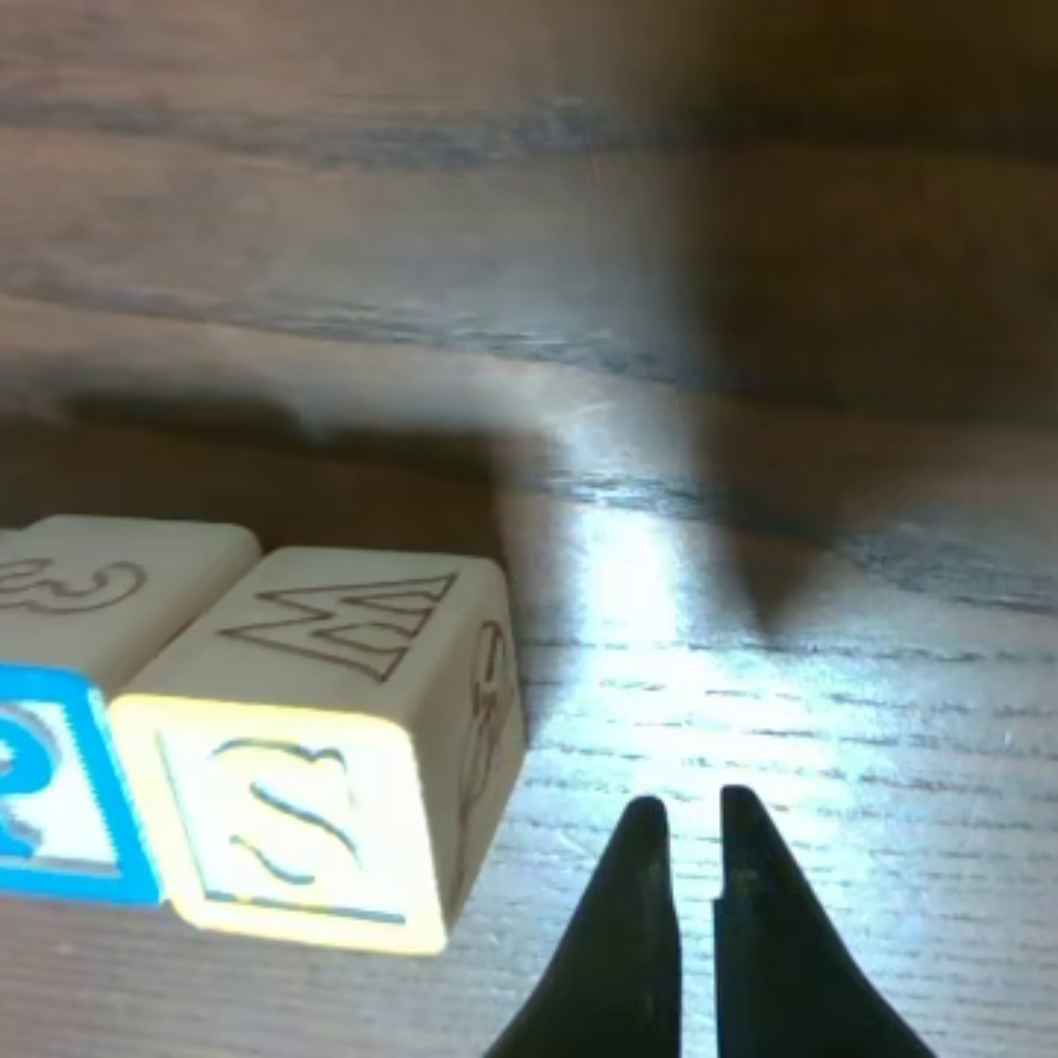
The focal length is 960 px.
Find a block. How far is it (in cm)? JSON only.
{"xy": [318, 724], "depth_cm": 8.5}
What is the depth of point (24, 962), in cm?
15.9
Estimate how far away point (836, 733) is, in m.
0.113
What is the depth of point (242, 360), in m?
0.104
